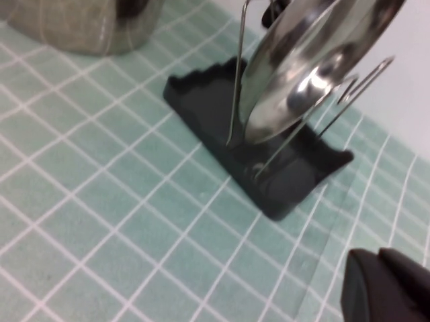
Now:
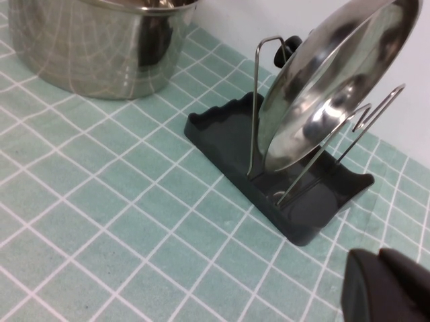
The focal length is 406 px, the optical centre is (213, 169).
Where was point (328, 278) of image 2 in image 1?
[300, 254]
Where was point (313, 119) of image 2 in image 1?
[298, 89]
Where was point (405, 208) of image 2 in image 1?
[381, 187]
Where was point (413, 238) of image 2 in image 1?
[388, 218]
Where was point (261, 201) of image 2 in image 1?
[238, 173]
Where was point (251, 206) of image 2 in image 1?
[228, 178]
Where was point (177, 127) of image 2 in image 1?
[156, 89]
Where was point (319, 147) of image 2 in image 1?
[301, 120]
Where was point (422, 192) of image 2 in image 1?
[400, 172]
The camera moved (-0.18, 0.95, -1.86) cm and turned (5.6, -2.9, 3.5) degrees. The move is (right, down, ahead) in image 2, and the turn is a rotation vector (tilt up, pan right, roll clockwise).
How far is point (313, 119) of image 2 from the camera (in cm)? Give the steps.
Same point in image 1: (298, 89)
Lens distortion: small
With the camera's turn undone = (298, 89) rotated by (-5.6, 2.9, -3.5) degrees = (314, 123)
Disparity in y = 123 - 119 = 4 px, too small to triangulate
Estimated depth ≈ 48.3 cm
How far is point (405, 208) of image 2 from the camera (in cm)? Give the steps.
Same point in image 1: (381, 187)
Lens distortion: small
With the camera's turn undone = (381, 187) rotated by (-5.6, 2.9, -3.5) degrees = (409, 217)
Disparity in y = 217 - 208 = 9 px, too small to triangulate
Estimated depth ≈ 55.1 cm
